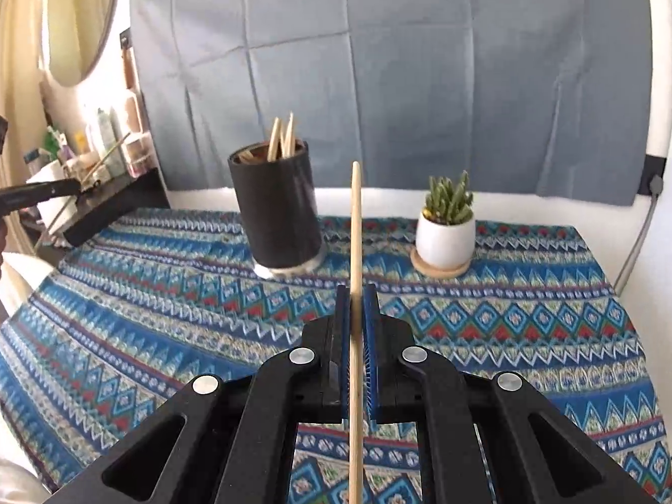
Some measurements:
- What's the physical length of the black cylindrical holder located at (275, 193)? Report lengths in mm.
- 190 mm
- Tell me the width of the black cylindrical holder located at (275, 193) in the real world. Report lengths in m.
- 0.100 m
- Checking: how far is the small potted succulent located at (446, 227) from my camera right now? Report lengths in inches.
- 13.9 in
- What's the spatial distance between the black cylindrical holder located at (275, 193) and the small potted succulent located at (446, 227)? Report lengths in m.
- 0.207 m
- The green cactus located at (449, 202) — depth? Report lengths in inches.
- 14.4 in
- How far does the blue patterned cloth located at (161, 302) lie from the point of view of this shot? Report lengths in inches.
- 15.0 in
